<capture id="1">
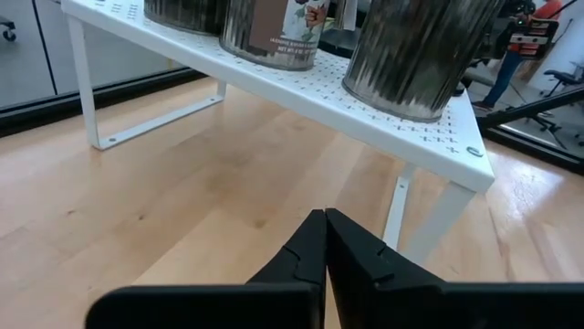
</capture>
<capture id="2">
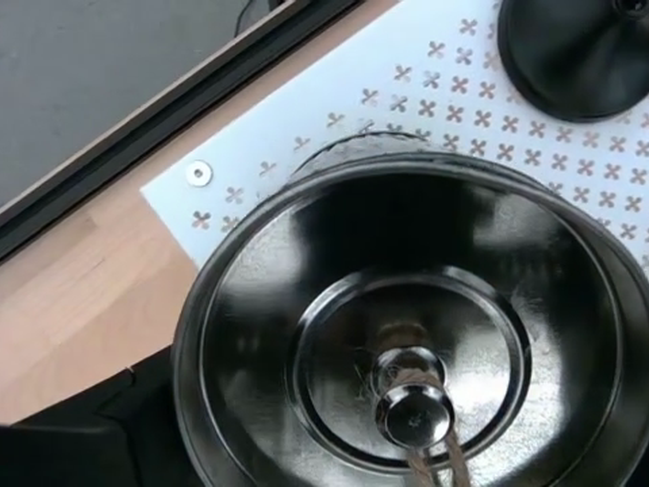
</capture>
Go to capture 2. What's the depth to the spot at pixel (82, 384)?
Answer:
30.3 cm
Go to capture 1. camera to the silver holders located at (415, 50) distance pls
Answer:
17.4 cm
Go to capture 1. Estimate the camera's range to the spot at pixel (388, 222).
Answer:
31.9 cm
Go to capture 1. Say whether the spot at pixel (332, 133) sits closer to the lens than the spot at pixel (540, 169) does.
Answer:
yes
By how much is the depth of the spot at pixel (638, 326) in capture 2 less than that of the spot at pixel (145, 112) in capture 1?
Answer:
31.0 cm
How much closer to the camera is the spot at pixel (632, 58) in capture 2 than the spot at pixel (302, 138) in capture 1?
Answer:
27.5 cm
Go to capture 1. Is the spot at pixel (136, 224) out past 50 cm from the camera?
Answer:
no
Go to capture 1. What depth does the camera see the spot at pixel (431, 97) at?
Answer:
18.8 cm
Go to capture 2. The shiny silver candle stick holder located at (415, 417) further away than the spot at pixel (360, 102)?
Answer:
no
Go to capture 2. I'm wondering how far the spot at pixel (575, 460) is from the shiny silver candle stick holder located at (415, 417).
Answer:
4.1 cm
